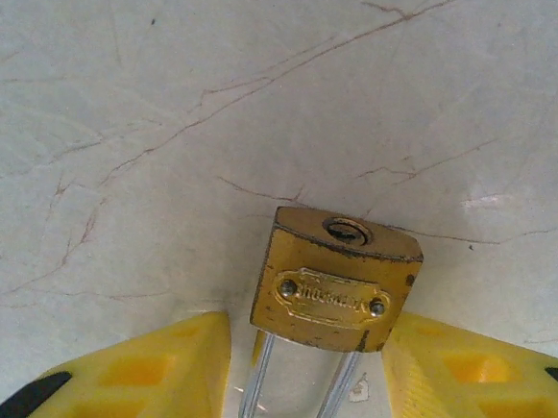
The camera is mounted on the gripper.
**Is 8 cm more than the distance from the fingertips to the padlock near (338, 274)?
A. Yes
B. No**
A

